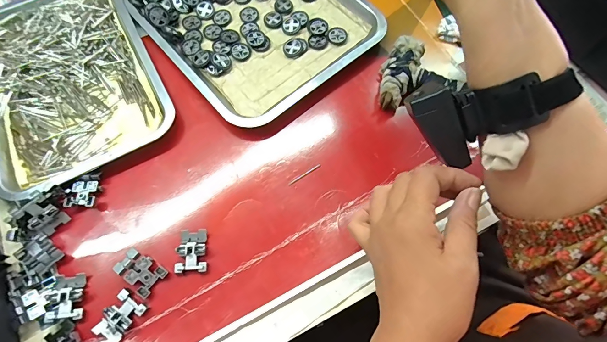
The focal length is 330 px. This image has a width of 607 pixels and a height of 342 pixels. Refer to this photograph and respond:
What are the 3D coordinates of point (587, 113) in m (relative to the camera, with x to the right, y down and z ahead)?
(0.200, -0.041, 0.233)

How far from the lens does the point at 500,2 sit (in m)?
0.227

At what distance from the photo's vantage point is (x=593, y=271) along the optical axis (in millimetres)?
228

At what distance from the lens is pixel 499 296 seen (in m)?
0.392

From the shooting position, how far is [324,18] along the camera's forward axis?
0.484 metres

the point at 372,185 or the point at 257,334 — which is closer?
the point at 257,334

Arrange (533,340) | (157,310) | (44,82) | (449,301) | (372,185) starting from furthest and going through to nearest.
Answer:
(44,82) > (372,185) > (157,310) > (533,340) > (449,301)

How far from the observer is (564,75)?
0.234 meters

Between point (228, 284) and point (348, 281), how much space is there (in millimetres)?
123

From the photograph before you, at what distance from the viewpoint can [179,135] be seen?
41.8 centimetres

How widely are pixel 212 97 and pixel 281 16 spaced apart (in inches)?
6.60

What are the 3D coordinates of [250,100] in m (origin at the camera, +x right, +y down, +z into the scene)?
(-0.069, -0.091, 0.432)

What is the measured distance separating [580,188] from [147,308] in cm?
38.3

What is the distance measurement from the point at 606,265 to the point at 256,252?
28.8cm

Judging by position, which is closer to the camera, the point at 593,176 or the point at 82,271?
the point at 593,176

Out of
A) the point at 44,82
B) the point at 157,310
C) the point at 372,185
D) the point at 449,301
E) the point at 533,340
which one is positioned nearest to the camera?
the point at 449,301

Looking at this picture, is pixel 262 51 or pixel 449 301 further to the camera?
pixel 262 51

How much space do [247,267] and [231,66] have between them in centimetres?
26.7

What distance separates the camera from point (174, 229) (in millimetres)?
361

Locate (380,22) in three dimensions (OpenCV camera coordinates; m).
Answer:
(0.105, -0.202, 0.457)

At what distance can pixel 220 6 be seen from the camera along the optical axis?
0.496 m

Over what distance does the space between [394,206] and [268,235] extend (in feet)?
0.516

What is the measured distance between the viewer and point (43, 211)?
0.354m
